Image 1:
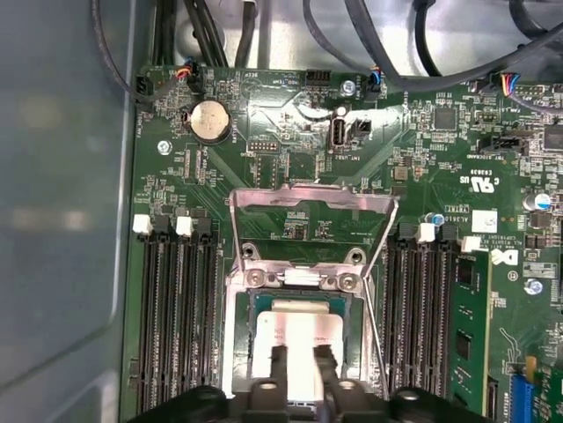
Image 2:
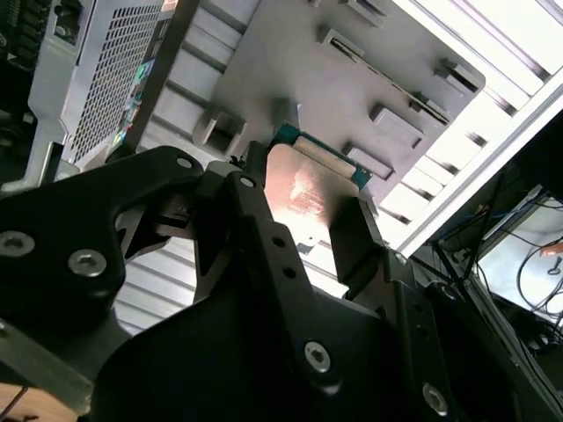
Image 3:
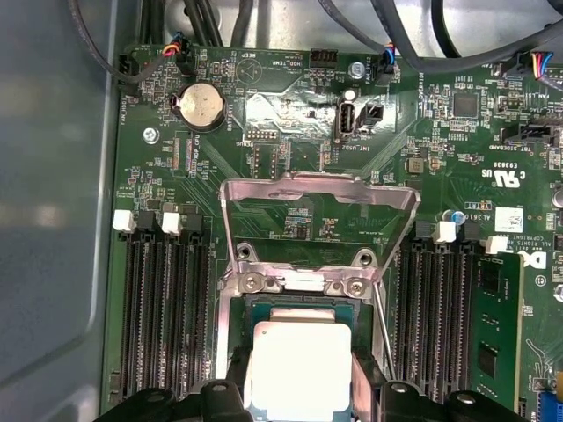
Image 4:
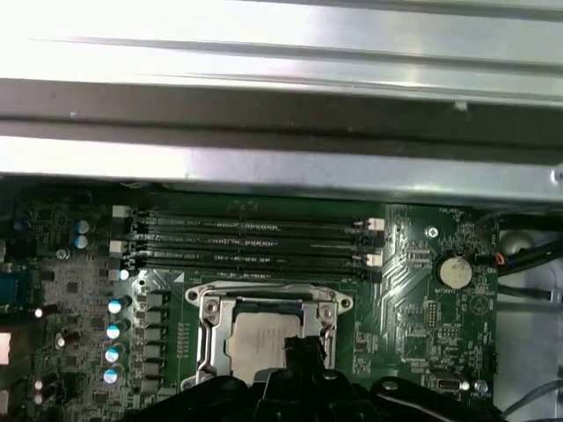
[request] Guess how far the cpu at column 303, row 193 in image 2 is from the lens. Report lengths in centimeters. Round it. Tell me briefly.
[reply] That's 15 centimeters.
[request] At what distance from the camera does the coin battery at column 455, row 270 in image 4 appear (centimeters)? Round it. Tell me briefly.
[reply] Roughly 21 centimeters from the viewpoint.
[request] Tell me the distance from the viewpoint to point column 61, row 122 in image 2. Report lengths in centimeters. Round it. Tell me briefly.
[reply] It's 19 centimeters away.
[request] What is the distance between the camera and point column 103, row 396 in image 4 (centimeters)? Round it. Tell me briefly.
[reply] Depth: 21 centimeters.
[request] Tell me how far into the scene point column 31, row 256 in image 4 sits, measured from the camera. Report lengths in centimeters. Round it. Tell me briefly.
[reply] Roughly 21 centimeters.
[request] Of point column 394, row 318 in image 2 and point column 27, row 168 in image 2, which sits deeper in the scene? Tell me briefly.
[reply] I'd go with point column 27, row 168 in image 2.
